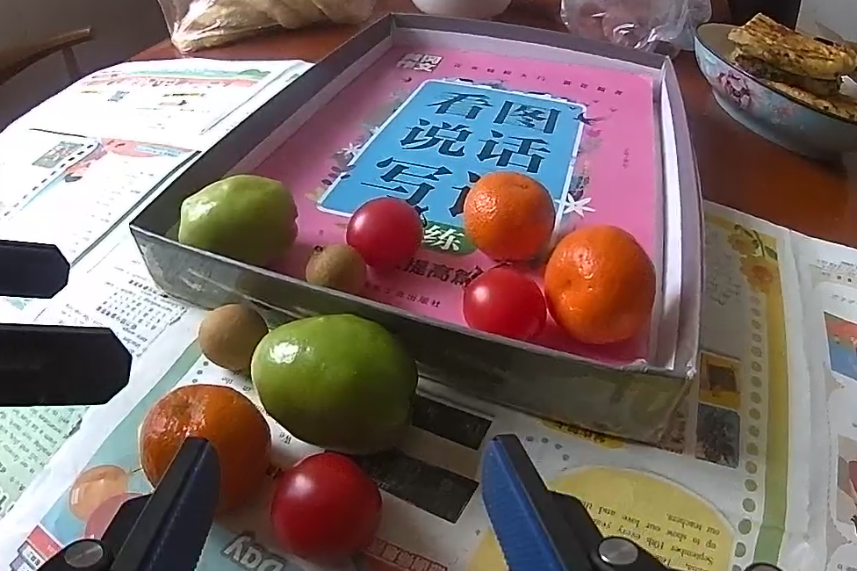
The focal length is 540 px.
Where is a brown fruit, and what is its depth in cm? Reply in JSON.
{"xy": [232, 334], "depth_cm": 19.4}
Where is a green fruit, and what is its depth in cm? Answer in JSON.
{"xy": [238, 219], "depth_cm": 20.4}
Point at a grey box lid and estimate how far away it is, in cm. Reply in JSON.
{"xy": [424, 351], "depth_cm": 17.9}
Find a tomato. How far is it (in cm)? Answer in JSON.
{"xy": [326, 506], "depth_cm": 14.0}
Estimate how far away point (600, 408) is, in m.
0.16
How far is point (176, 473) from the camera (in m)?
0.10
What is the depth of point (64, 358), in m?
0.11
